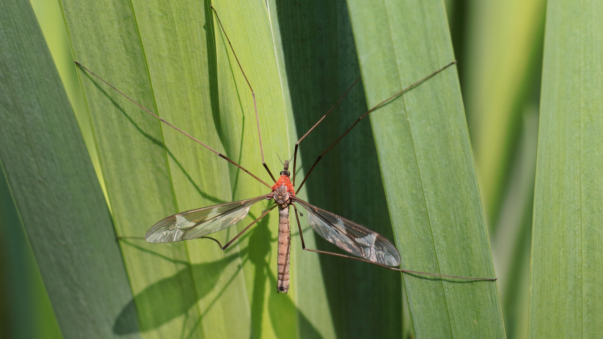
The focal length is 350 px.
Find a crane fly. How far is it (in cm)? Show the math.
Location: (281, 198)
Edge pixels: (76, 62), (492, 280)
Size in pixels = √((492 - 76)² + (280 - 62)²) = 470 px
Actual size ≈ 7.8 cm
Distance from the camera = focal length · actual size / size in pixels = 350 · 7.8 / 470 = 5.8 cm
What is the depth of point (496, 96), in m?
0.063
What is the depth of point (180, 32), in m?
0.049
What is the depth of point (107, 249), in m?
0.059
